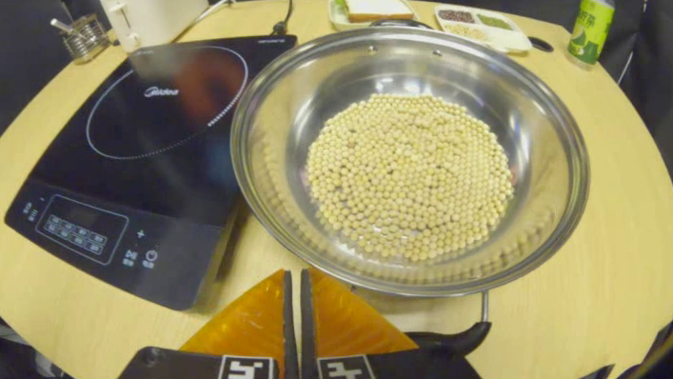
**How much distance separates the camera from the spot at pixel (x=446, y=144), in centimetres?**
26.5 centimetres.

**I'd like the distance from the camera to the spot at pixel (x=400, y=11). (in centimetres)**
40.6 centimetres.

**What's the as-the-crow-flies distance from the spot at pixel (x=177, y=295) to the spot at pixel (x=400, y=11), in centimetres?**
50.6 centimetres.

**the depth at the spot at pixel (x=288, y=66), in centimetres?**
26.2 centimetres.

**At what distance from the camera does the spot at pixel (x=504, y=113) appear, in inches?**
10.3 inches.

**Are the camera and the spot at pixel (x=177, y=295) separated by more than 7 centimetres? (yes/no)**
Yes.

